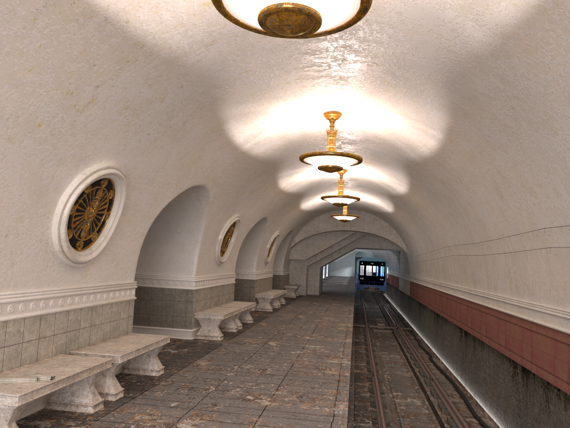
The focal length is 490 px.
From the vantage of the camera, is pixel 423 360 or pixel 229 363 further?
pixel 423 360

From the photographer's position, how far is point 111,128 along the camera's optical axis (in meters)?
5.18

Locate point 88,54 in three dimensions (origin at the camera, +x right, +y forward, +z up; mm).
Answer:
(-1641, 4128, 1329)

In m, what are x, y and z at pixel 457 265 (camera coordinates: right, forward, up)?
(4.05, 11.56, -1.21)

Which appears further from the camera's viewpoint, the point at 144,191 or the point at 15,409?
the point at 144,191

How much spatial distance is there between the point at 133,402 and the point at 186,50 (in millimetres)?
3810

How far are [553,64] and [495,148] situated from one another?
2236 mm

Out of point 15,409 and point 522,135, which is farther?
point 522,135

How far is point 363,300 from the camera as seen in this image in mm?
32845

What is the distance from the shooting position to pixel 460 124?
6.31 meters

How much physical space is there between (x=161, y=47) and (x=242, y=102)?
2139 mm

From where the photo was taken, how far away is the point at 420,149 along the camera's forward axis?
843cm

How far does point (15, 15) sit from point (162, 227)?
6739 millimetres

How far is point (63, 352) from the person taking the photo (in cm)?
546

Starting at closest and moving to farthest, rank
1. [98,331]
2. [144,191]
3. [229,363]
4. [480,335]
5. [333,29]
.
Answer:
[333,29] < [98,331] < [144,191] < [229,363] < [480,335]

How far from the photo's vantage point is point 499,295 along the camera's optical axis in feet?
27.1

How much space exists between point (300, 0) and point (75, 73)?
230 centimetres

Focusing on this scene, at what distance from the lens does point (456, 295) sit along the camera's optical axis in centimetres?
1172

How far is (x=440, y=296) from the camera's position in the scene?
14230 mm

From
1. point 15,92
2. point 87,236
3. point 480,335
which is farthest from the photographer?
point 480,335

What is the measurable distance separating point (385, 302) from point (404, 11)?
3187cm

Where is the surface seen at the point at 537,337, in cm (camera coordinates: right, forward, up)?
(336, 656, -165)

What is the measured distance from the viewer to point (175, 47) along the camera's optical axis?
4.74 meters
